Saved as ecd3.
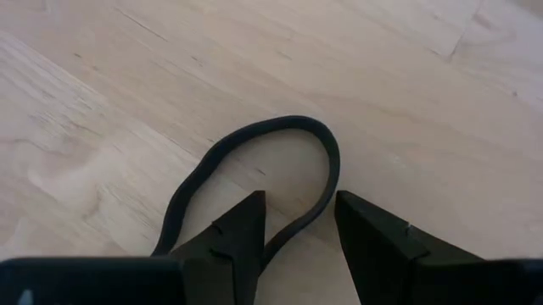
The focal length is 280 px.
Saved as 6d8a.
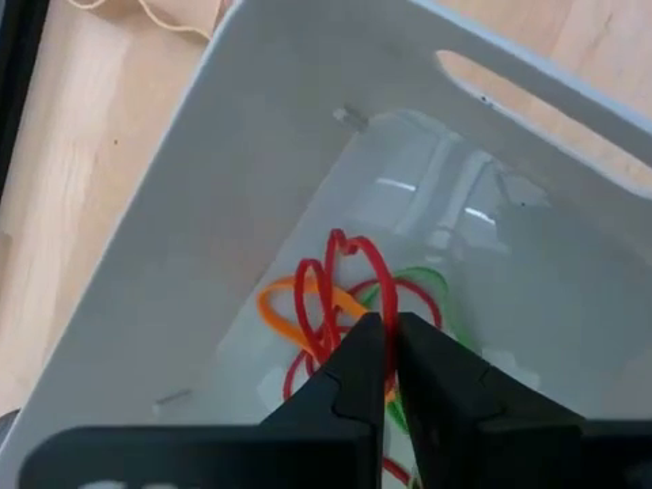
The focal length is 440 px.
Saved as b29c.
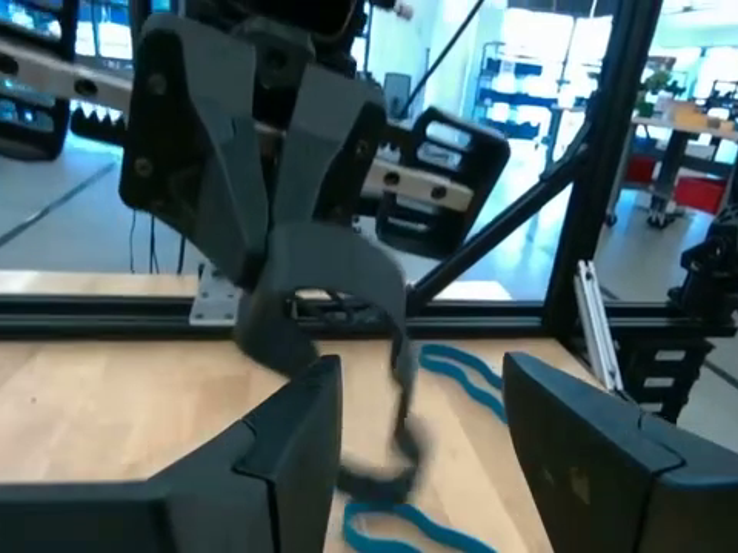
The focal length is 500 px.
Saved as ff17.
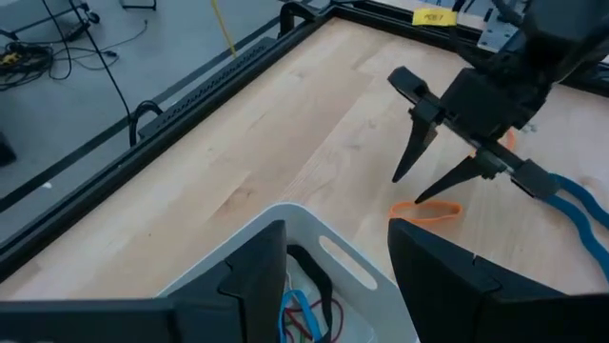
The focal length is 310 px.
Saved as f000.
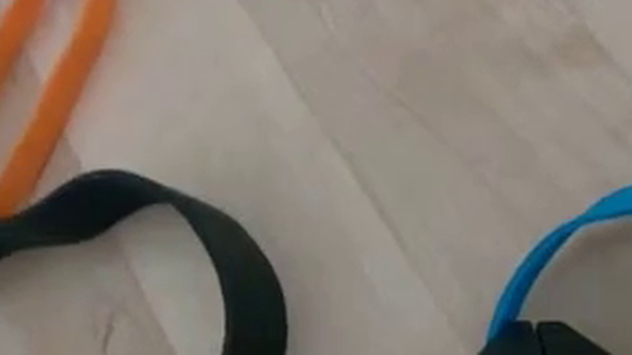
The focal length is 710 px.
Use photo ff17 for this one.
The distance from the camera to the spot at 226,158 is 14.8 inches.
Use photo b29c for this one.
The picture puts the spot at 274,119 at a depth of 6.6 inches.
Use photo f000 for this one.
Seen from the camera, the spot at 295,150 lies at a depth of 5.3 inches.
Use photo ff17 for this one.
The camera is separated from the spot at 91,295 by 10.6 inches.
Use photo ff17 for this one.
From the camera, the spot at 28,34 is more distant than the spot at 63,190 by 31.3 inches.
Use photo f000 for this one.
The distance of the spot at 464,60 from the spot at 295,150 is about 1.4 inches.
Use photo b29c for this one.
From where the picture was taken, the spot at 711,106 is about 141.8 inches away.
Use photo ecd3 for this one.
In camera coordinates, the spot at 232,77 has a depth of 4.6 inches.
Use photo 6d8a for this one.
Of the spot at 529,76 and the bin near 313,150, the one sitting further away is the bin near 313,150.
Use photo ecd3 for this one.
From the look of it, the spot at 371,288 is 3.0 inches from the camera.
